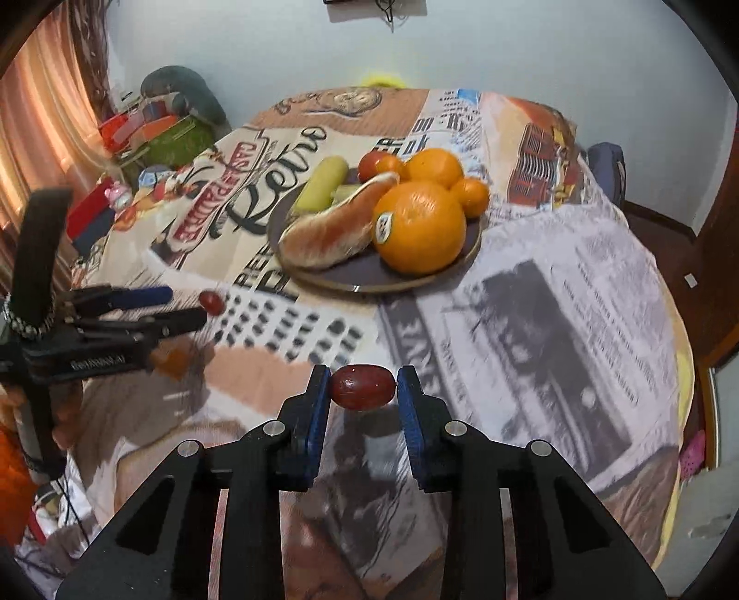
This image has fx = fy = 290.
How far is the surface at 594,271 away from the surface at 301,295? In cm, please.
25.9 cm
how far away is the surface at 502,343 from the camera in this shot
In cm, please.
17.5 cm
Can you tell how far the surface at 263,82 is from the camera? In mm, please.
1044 mm
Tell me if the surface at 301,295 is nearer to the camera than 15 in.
yes
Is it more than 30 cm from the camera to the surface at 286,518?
no
